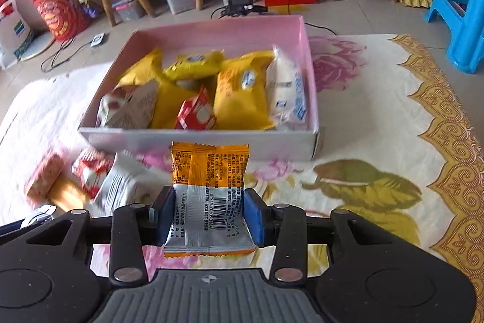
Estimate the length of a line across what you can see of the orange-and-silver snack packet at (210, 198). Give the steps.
Real size ≈ 5.8 cm
Opposite edges: (210, 145), (210, 255)
Size in the image = 255 - 145 = 110 px
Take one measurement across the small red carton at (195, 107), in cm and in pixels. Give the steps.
Real size ≈ 3.0 cm
Opposite edges: (180, 107), (212, 109)
Size in the image = √((212 - 180)² + (109 - 107)²) = 32 px
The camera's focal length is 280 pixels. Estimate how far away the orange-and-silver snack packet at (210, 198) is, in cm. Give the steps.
Depth = focal length · real size / size in the image = 280 · 5.8 / 110 = 14.8 cm
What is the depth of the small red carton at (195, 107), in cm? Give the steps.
Depth = focal length · real size / size in the image = 280 · 3.0 / 32 = 26.2 cm
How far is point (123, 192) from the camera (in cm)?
22.5
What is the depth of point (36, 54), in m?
1.334
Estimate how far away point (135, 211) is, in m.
0.095
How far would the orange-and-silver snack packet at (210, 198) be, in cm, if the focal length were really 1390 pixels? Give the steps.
Depth = focal length · real size / size in the image = 1390 · 5.8 / 110 = 73.3 cm
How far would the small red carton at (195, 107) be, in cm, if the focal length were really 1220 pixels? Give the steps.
Depth = focal length · real size / size in the image = 1220 · 3.0 / 32 = 114.4 cm
